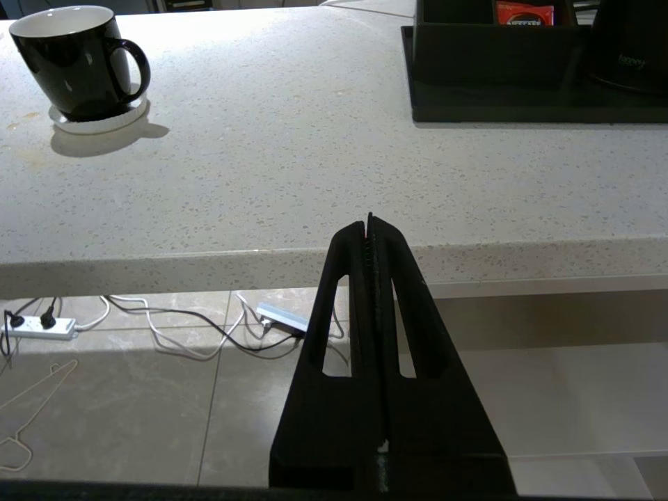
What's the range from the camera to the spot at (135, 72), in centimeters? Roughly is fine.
47 cm
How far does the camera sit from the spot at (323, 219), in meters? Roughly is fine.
0.33 m
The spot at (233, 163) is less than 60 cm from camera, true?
yes
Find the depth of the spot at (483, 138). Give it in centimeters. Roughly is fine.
41 cm
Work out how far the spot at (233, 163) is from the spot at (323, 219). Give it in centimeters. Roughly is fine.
12 cm
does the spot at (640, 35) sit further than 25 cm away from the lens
yes
